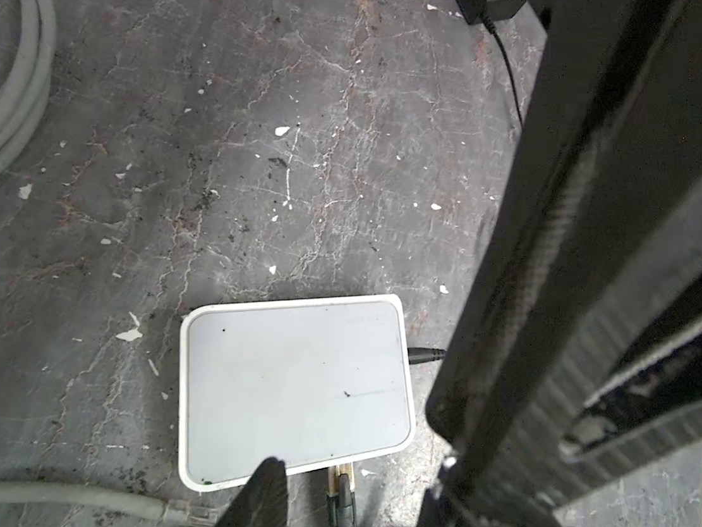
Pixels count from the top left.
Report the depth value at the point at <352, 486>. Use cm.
Somewhere near 20.0 centimetres.
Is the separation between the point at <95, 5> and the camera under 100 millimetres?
No
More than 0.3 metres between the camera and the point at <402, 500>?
No
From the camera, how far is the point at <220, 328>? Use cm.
It's 19.2 centimetres away.
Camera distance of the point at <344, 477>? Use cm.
Estimated at 19.5 centimetres.
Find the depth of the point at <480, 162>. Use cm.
It's about 29.1 centimetres away.
